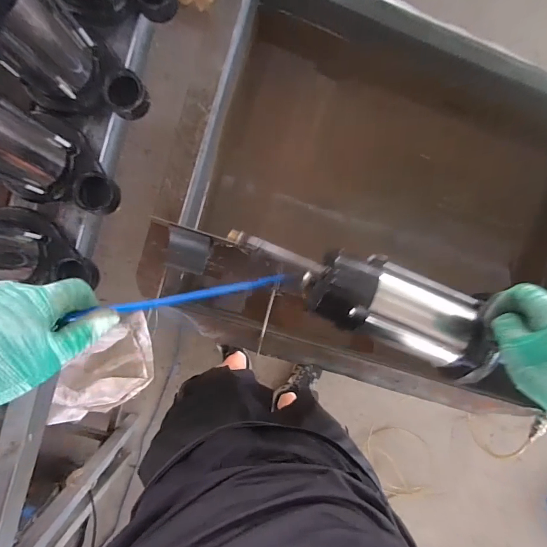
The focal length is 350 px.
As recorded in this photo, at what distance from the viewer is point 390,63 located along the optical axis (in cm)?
74.0

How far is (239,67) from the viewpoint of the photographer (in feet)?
2.183

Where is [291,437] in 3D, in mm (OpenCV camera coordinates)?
(25, 225, 458)

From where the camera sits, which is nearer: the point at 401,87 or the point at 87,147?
the point at 87,147

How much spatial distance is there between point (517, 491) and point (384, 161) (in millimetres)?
1265

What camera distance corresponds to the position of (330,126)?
0.813 metres

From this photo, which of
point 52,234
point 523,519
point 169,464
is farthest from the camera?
point 523,519

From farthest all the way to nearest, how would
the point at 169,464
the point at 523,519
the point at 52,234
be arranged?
the point at 523,519, the point at 52,234, the point at 169,464

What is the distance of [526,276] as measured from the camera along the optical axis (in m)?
0.742

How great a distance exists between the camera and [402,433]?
135.2cm

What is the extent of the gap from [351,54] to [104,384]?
41.74 inches

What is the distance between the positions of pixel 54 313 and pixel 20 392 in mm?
64

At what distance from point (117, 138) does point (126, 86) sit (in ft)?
0.241

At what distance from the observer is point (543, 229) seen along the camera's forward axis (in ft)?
2.304

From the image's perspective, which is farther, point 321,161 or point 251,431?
point 321,161

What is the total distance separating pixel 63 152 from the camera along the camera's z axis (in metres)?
0.516

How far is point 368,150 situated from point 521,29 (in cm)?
108.6

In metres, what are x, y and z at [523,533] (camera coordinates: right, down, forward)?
(0.930, 0.967, 1.143)

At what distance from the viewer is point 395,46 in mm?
725

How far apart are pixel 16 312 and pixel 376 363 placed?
48.0 cm

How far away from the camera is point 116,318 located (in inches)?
12.96

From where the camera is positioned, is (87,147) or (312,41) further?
(312,41)

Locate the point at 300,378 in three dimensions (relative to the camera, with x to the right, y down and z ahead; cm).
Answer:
(10.4, 38.9, 125.4)
